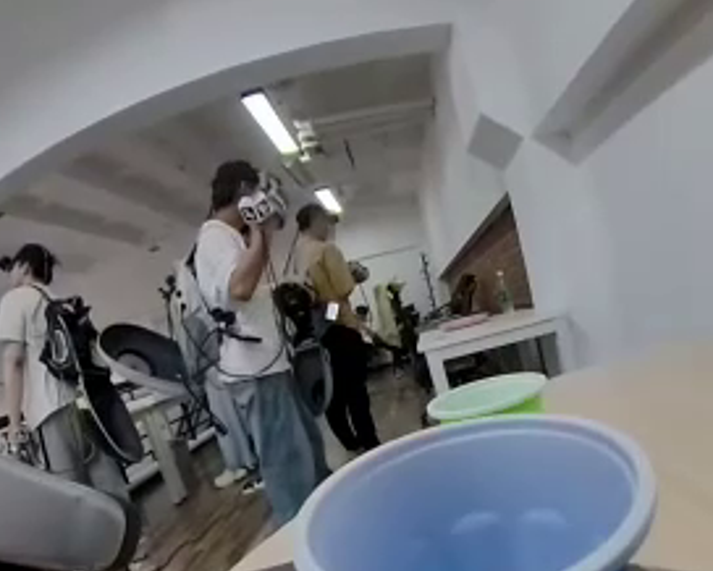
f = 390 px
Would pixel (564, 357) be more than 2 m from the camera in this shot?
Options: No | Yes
No
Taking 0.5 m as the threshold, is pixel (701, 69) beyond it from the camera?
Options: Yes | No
Yes
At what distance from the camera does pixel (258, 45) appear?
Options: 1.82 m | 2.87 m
1.82 m
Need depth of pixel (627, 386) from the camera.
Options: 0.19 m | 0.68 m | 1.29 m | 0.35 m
0.35 m
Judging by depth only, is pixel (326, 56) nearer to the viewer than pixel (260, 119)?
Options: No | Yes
Yes
